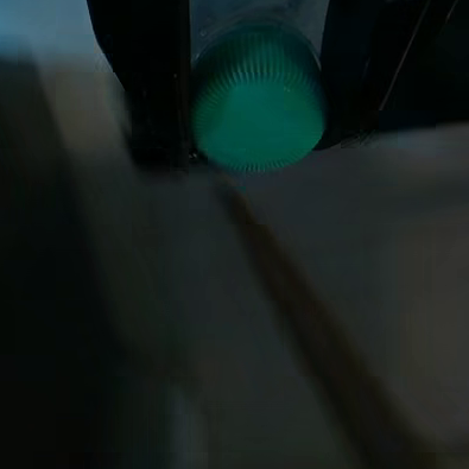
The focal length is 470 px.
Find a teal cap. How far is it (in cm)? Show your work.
Location: (258, 99)
Edge pixels: (190, 95), (323, 95)
Span in the image = 323 - 190 = 133 px
Actual span ≈ 2.4 cm
Distance = focal length × actual span / span in the image = 470 × 2.4 / 133 = 8.5 cm
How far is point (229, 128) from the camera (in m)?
0.087
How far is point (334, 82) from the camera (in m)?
0.086
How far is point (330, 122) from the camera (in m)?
0.090
